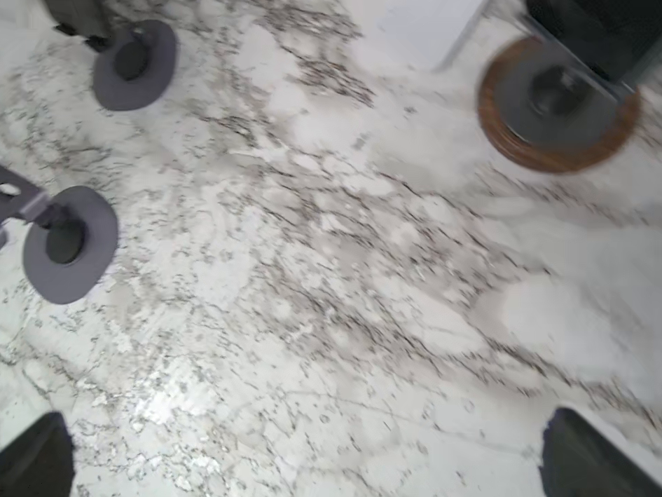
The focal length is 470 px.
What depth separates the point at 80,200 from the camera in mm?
363

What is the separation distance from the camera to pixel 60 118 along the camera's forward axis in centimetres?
38.3

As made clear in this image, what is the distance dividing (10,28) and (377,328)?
1.427 feet

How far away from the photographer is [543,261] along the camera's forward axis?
0.959ft

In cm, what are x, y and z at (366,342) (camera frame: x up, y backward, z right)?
(-5.1, -30.4, 2.0)

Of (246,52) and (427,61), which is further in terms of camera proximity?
(246,52)

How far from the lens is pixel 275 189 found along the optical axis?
0.333 metres

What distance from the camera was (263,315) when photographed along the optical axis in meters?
0.319

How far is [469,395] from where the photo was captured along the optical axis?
28.9 centimetres

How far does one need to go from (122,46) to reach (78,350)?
23.0cm

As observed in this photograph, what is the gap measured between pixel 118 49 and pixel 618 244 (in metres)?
0.394

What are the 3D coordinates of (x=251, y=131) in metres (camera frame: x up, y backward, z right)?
(0.084, -0.345, -0.061)

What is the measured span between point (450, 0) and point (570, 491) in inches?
12.22

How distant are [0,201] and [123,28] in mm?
178

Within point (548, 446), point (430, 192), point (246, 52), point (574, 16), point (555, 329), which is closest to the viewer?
point (548, 446)

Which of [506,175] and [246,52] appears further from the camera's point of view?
[246,52]

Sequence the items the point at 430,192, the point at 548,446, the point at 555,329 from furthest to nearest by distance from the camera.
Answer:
the point at 430,192
the point at 555,329
the point at 548,446

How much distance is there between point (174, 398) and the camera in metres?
0.321

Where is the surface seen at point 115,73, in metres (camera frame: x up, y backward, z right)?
(0.139, -0.371, -0.183)

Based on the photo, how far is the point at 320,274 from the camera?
0.316m

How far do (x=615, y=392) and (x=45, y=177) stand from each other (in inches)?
16.56

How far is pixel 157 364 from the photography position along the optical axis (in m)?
0.328

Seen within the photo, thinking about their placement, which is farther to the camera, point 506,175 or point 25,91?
point 25,91
